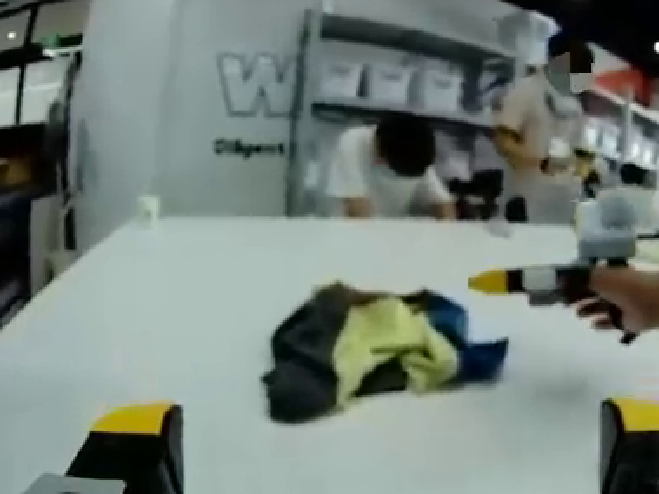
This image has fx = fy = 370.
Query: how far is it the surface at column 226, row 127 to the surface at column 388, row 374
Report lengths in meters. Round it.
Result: 2.5m.
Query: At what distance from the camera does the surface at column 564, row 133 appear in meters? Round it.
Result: 1.4m.
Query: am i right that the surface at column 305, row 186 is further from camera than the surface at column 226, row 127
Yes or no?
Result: No.
